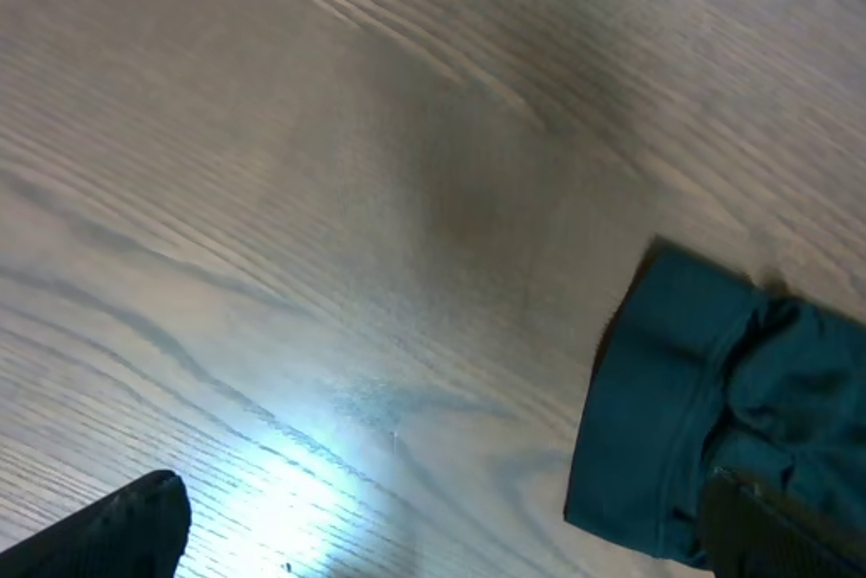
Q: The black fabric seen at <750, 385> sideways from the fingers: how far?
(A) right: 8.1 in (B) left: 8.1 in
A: (A) right: 8.1 in
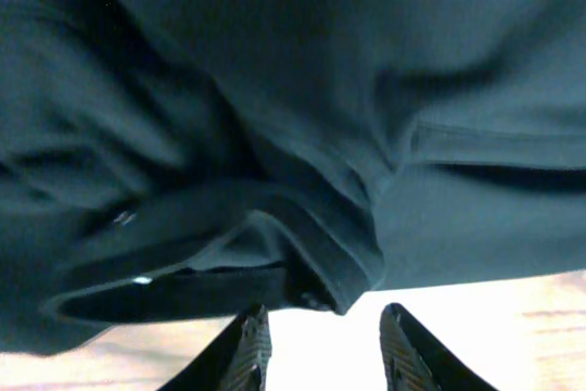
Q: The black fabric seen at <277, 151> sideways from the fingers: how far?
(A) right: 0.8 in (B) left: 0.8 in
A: (B) left: 0.8 in
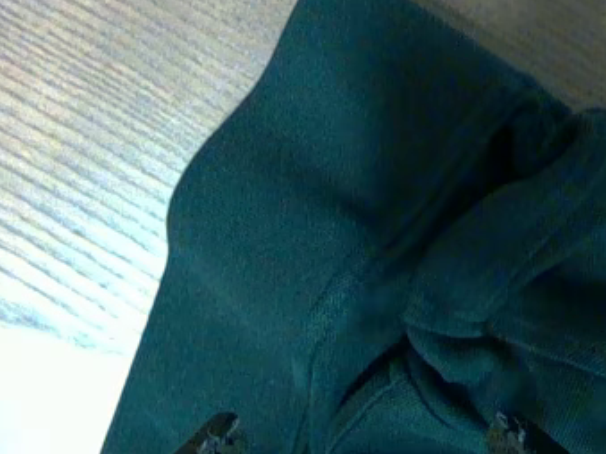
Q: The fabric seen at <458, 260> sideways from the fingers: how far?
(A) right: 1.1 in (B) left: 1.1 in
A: (A) right: 1.1 in
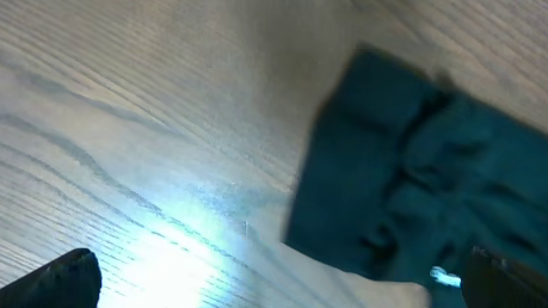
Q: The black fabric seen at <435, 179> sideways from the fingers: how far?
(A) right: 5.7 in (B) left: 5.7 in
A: (A) right: 5.7 in
